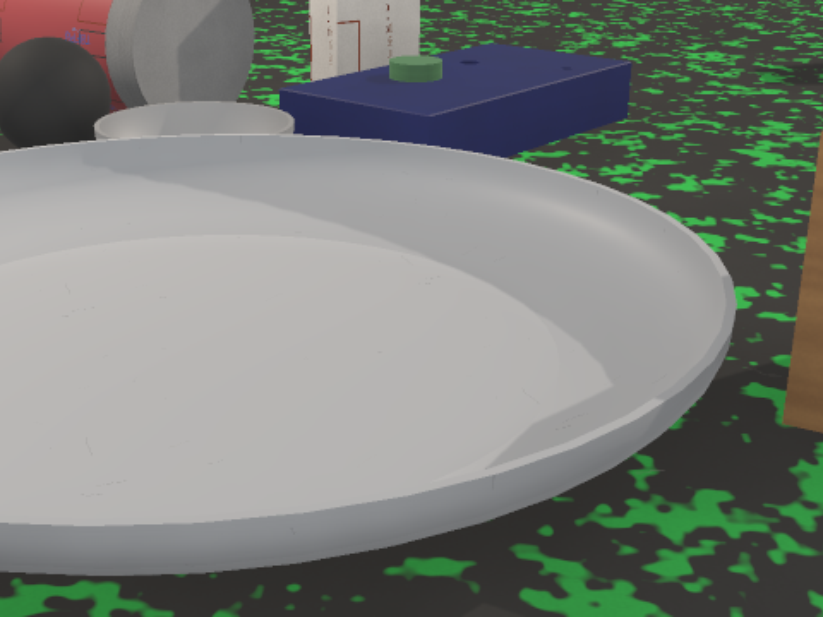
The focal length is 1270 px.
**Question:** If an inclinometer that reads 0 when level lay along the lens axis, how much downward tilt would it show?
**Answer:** roughly 21 deg

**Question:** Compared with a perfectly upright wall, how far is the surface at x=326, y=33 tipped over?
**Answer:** roughly 0 deg

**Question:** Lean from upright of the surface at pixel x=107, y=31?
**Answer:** roughly 12 deg

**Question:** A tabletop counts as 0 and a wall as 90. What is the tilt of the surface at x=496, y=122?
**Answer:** roughly 90 deg

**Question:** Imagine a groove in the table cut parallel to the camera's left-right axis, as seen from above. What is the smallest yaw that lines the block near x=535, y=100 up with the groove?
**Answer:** roughly 51 deg

